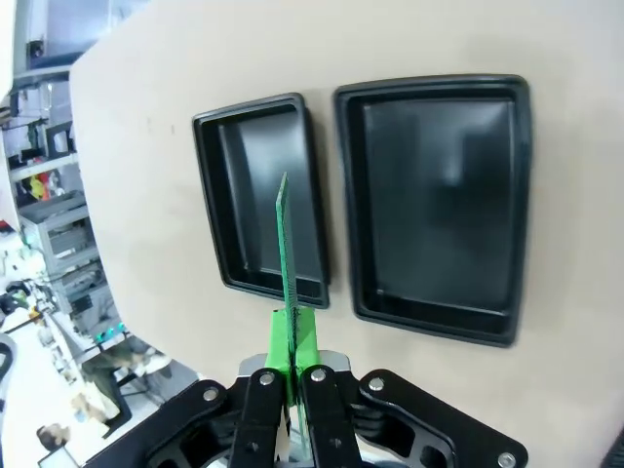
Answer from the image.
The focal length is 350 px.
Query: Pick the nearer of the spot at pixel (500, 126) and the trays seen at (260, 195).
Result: the spot at pixel (500, 126)
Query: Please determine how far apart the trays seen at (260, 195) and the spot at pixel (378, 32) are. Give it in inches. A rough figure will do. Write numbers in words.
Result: eight inches
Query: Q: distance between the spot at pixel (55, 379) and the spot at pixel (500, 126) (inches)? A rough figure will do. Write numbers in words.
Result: ninety-seven inches
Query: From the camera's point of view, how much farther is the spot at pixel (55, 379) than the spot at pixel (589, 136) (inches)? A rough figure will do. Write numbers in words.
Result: fifty-nine inches
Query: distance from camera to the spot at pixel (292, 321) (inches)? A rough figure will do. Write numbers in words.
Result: five inches
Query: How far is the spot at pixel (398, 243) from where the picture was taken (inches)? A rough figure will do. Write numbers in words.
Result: eleven inches
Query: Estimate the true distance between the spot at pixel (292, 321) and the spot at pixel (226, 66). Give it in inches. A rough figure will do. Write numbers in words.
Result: twelve inches
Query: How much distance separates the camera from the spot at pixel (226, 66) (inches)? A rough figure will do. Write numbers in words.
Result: thirteen inches
